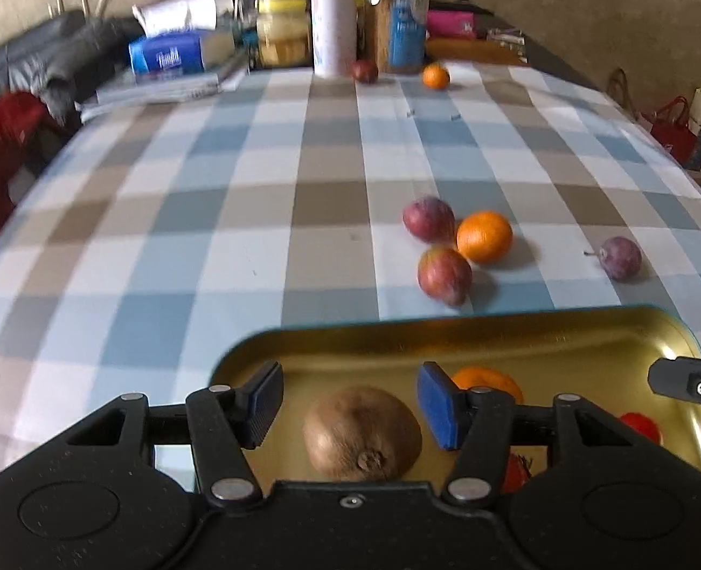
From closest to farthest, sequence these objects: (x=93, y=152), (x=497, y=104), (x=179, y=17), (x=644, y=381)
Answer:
(x=644, y=381) < (x=93, y=152) < (x=497, y=104) < (x=179, y=17)

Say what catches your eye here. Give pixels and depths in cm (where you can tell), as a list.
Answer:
- fuzzy brown oval kiwi [362, 432]
- bright orange [485, 237]: 26.4 cm

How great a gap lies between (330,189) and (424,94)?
0.824 ft

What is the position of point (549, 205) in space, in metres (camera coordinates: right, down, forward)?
(0.184, -0.073, 0.336)

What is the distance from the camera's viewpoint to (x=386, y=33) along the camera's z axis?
1.599 ft

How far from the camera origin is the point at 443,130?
42.3cm

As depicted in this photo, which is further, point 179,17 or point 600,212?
point 179,17

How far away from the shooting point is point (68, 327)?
249 mm

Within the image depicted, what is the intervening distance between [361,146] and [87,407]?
0.34m

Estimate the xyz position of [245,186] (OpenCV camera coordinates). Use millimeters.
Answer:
(-96, -89, 352)

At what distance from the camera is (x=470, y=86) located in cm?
51.7

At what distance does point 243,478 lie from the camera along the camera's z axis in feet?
0.21

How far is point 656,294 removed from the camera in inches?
10.42

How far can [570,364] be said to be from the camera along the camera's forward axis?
8.85 inches

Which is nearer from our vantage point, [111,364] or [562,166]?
[111,364]

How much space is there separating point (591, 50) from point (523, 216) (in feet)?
5.83

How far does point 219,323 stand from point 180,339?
29mm

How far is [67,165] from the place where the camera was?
16.06 inches
